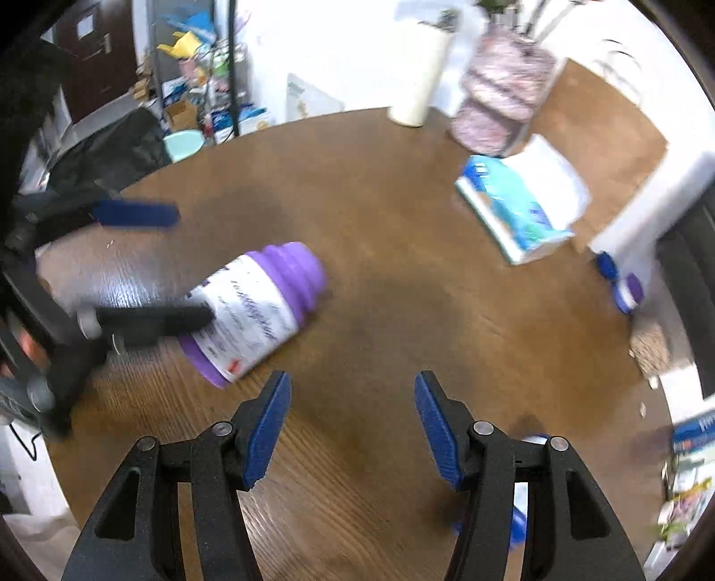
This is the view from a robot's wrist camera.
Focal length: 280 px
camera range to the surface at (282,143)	308 millimeters
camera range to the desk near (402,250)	256 millimeters
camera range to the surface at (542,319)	254 millimeters
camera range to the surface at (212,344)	141 millimeters
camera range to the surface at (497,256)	280 millimeters
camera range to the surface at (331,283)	227 millimeters
